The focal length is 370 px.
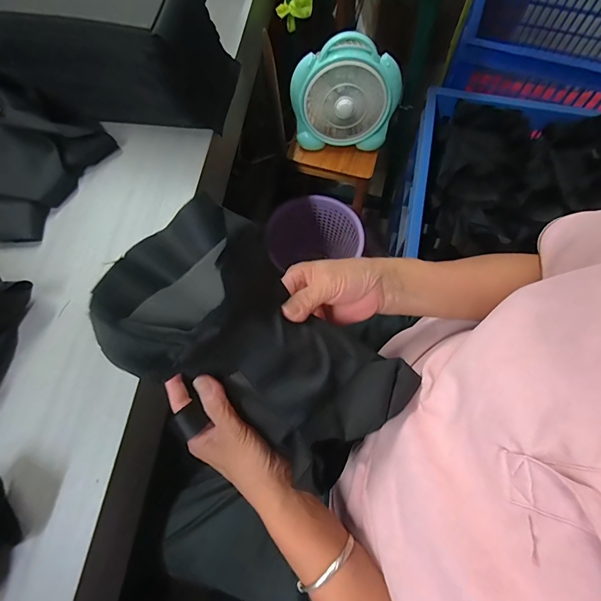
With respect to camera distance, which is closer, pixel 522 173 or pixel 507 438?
pixel 507 438

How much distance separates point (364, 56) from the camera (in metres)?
0.744

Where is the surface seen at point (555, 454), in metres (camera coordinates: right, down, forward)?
(0.138, 0.084, 0.200)

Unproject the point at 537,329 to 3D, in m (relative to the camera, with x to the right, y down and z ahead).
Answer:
(0.162, 0.020, 0.251)

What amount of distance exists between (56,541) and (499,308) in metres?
0.485

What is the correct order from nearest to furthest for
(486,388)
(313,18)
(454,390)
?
(486,388) → (454,390) → (313,18)

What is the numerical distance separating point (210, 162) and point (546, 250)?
54.3cm

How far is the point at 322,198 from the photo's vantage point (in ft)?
3.430

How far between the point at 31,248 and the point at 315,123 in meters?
0.693

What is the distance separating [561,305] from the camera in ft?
0.800

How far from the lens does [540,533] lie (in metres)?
0.199

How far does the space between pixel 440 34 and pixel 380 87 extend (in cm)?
59.2

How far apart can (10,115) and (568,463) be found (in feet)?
2.260

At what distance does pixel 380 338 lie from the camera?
499mm

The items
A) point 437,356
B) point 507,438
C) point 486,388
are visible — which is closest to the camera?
point 507,438

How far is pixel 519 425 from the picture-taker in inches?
9.00

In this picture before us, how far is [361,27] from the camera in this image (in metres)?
1.724

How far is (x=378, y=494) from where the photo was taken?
313mm

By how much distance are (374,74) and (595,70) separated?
0.649 metres

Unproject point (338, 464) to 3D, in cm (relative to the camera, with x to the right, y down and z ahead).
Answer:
(3.0, 12.8, 28.8)

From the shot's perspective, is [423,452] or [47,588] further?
[47,588]

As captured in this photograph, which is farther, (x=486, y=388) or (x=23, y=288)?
(x=23, y=288)

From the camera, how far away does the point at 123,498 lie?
516 mm
